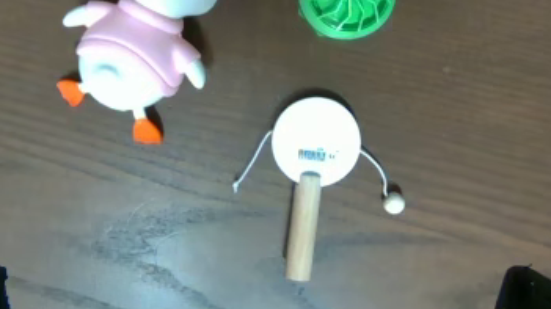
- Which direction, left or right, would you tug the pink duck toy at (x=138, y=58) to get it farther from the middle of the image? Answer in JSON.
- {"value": "left"}
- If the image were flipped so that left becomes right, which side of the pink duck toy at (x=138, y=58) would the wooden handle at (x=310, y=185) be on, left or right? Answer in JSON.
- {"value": "left"}
